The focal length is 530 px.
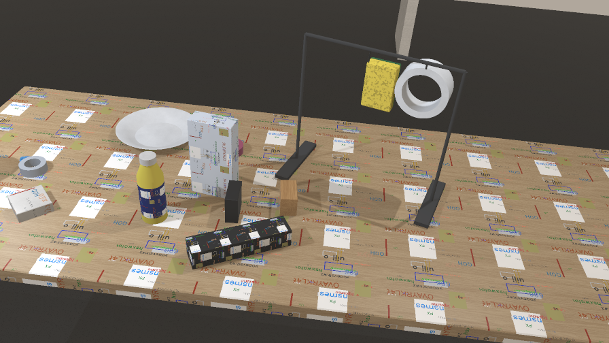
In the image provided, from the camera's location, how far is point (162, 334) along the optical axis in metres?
1.871

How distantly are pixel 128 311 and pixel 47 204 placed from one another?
1.041 metres

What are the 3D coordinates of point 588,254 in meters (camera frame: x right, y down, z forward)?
(0.554, 0.163, 1.036)

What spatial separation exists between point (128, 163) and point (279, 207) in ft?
1.180

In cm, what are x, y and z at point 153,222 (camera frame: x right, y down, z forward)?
(-28.9, 9.7, 101.8)

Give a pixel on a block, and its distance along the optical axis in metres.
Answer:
[288,197], 1.046 metres

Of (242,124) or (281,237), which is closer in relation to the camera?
(281,237)

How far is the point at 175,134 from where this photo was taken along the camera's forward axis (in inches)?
50.21

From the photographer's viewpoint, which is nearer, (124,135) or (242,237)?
(242,237)

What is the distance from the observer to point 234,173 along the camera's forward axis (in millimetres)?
1070

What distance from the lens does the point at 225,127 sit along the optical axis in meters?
0.997

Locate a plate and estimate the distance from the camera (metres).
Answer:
(154, 128), 1.291 metres

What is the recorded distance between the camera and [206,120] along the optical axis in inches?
39.79

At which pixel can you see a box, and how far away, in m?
(213, 152), 1.038 m

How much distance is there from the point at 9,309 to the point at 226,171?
1344mm

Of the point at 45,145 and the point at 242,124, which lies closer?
the point at 45,145

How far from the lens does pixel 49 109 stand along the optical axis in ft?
4.378

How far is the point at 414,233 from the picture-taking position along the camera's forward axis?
1.053 meters

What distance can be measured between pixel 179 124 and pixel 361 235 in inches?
21.86

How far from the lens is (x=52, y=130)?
1260 mm
